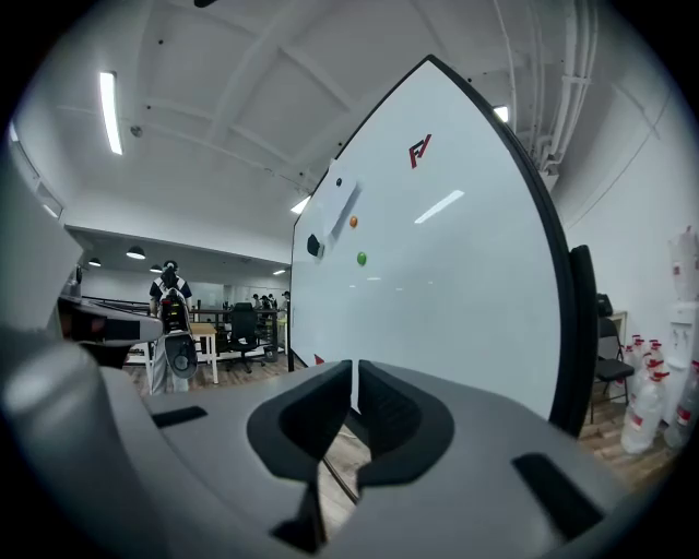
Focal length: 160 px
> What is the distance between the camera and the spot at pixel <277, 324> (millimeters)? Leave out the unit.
4067
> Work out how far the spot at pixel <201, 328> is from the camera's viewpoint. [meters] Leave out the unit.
2.037
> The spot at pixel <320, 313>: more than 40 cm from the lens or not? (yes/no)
yes
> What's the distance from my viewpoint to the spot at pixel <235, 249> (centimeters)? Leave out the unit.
324.4
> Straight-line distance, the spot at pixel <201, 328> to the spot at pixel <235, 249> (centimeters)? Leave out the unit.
190.6
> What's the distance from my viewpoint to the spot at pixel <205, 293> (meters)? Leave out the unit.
3.824
